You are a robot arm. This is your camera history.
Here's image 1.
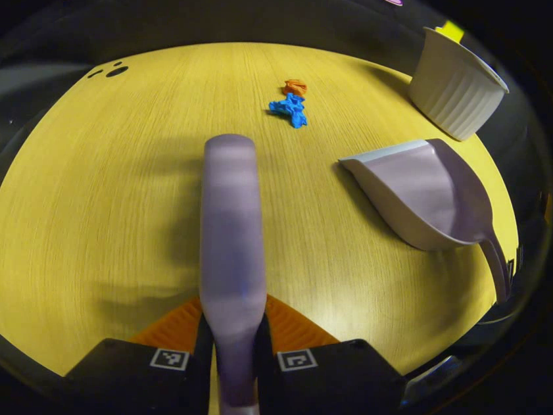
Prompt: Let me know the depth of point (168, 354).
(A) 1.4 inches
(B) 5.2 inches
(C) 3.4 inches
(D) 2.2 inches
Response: (D)

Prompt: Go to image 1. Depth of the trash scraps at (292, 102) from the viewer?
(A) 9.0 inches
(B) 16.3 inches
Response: (A)

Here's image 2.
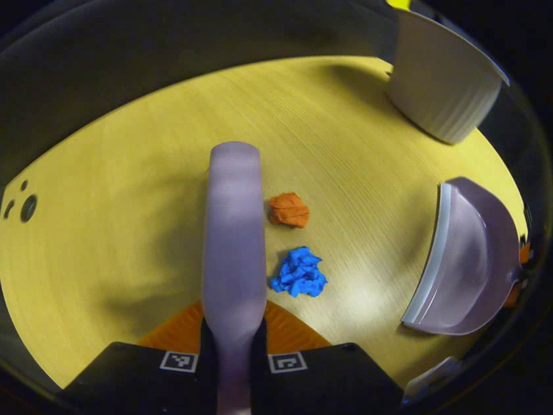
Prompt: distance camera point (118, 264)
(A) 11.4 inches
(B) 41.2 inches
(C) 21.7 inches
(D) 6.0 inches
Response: (D)

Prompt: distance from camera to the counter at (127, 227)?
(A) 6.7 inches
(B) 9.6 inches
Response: (A)

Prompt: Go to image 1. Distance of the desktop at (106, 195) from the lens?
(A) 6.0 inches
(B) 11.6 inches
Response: (A)

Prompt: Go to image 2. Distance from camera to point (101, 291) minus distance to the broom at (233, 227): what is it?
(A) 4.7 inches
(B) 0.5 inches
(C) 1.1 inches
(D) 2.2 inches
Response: (C)

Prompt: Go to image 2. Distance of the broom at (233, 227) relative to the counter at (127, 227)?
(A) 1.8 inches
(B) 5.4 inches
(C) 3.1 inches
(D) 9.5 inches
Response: (B)

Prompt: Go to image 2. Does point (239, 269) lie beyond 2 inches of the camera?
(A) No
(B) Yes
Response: (B)

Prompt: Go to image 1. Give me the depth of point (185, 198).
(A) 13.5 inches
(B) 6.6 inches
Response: (B)

